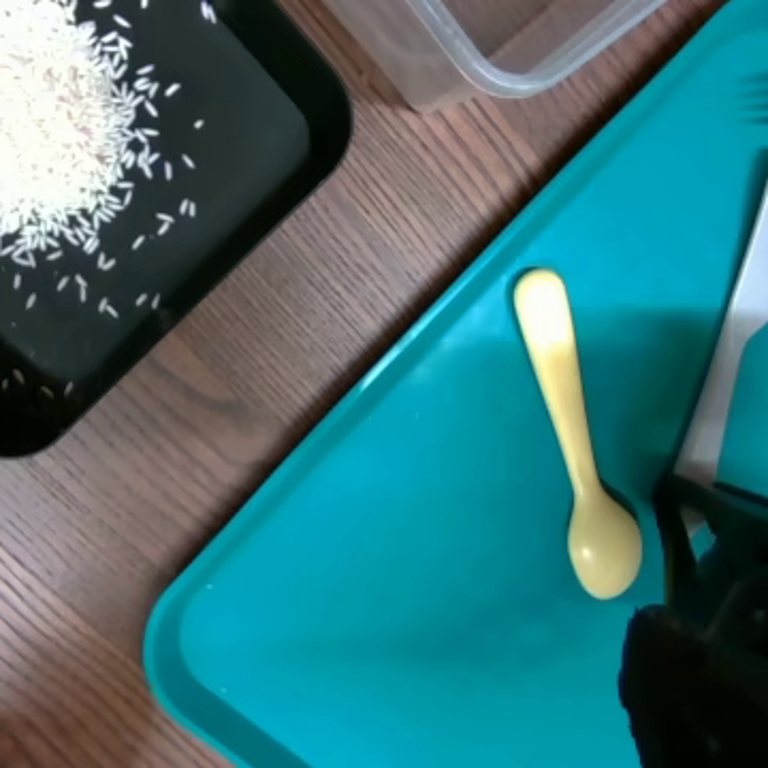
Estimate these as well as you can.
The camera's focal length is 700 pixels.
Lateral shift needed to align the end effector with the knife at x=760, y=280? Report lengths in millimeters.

205 millimeters right

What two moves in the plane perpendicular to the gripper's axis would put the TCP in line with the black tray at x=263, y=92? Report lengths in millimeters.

13 millimeters left, then 56 millimeters up

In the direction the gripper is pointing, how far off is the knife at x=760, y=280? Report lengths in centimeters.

around 22.4 centimeters

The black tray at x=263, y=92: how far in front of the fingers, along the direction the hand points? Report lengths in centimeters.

around 22.3 centimeters

